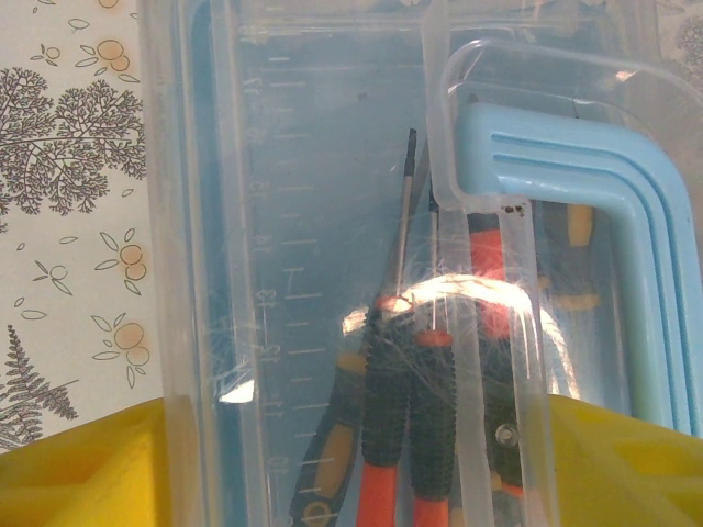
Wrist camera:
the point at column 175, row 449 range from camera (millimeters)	89
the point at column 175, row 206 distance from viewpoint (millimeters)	196
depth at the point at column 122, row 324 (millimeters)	193
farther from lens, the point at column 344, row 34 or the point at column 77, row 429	point at column 344, row 34
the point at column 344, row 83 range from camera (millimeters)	213
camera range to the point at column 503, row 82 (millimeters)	233
